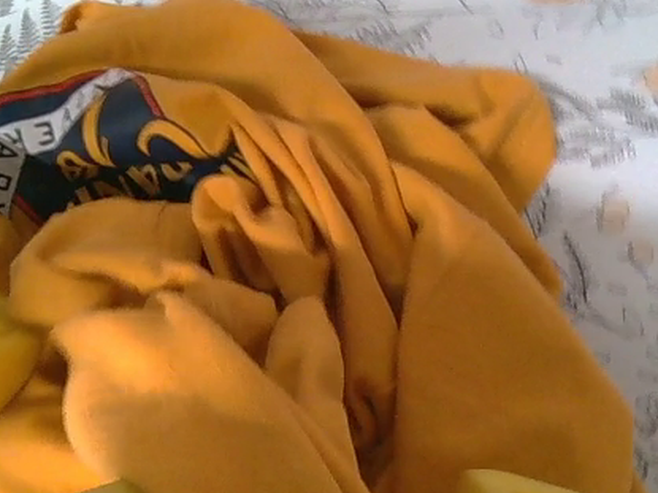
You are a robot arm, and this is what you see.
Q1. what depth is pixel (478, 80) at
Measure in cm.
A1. 25.5 centimeters

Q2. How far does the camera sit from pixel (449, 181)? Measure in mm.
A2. 226 millimeters

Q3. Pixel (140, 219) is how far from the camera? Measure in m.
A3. 0.185 meters

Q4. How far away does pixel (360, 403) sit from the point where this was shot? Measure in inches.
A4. 6.7 inches

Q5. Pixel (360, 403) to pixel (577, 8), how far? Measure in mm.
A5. 209 millimeters

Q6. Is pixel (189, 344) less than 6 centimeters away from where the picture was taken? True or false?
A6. false

